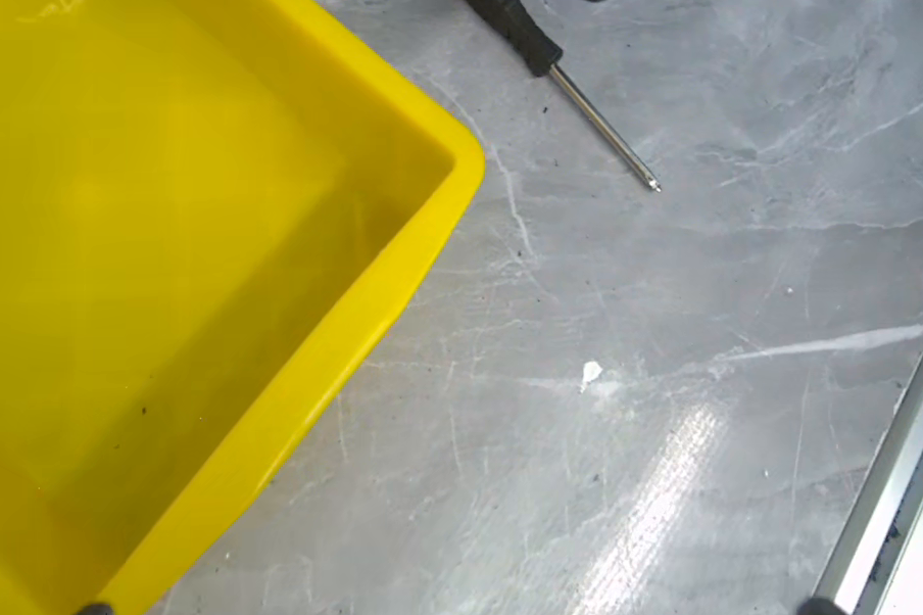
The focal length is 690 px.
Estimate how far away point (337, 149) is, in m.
0.281
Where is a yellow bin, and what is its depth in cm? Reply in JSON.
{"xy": [18, 181], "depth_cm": 26.1}
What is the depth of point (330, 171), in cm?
28.3
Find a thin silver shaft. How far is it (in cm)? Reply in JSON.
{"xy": [556, 71], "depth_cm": 31.5}
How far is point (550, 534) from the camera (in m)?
0.264
